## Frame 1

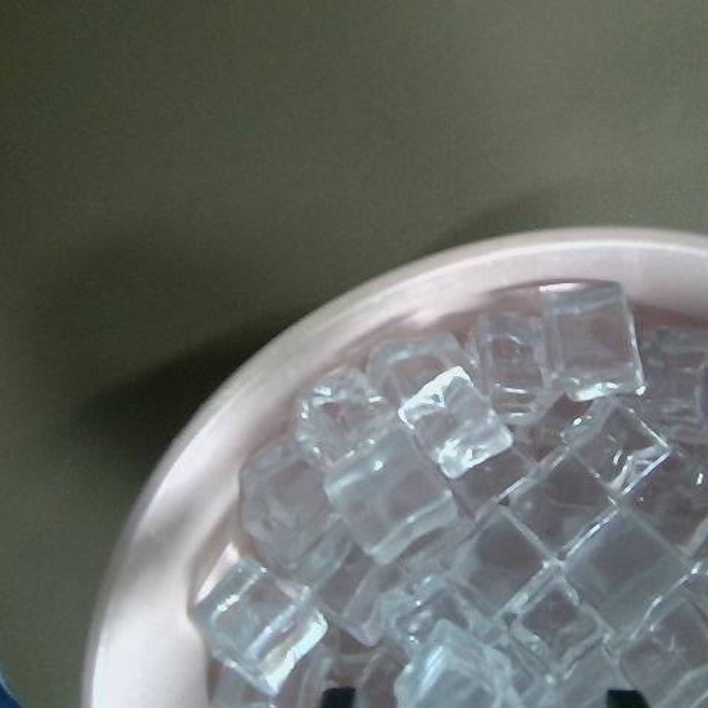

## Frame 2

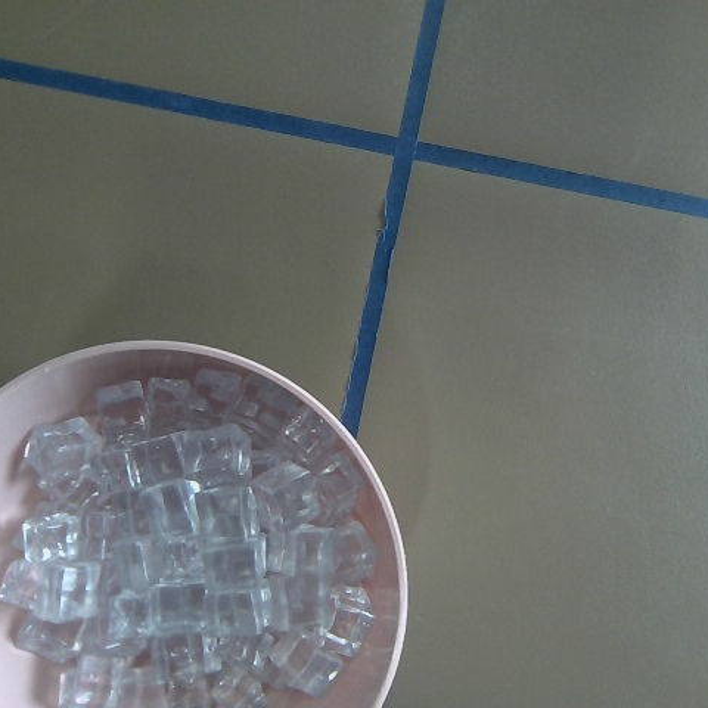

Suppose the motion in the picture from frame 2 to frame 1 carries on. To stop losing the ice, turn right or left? right
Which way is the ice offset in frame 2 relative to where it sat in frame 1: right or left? left
